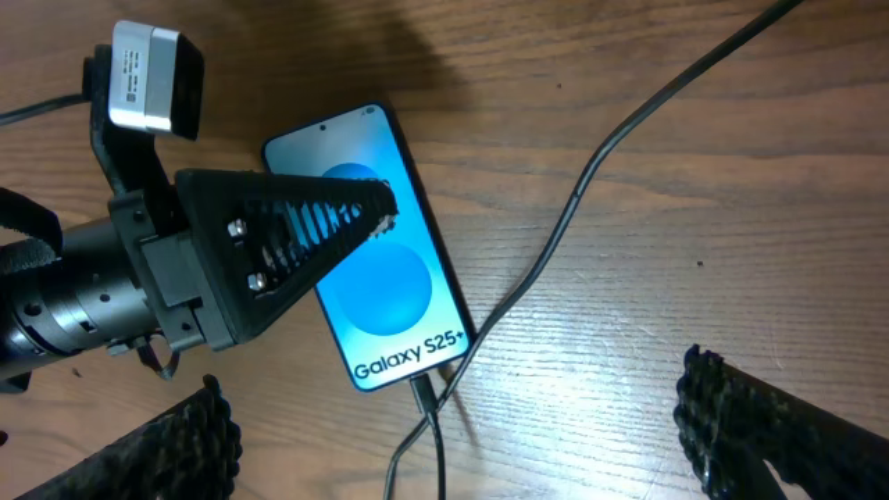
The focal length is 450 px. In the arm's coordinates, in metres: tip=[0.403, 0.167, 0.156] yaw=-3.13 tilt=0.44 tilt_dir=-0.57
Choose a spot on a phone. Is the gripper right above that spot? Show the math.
Phone: at (393, 304)
Where the gripper would land: (553, 259)
Offset right in the picture ≈ -0.093 m
Offset up in the picture ≈ -0.035 m
Picture right, in the arm's axes = (cos(yaw), sin(yaw)) = (cos(-3.13), sin(-3.13)) = (-1.000, -0.012)
Picture up, in the arm's axes = (-sin(yaw), cos(yaw)) = (0.012, -1.000)
Move = offset right * picture right + offset up * picture up = -0.093 * (-1.000, -0.012) + (-0.035) * (0.012, -1.000) = (0.093, 0.036) m
Goal = tip + move = (0.403, 0.167) + (0.093, 0.036) = (0.496, 0.203) m
Length of the move = sqrt(0.093^2 + 0.036^2) = 0.100 m
Lined up (within 0.02 m)? 0.100 >= 0.02, so no
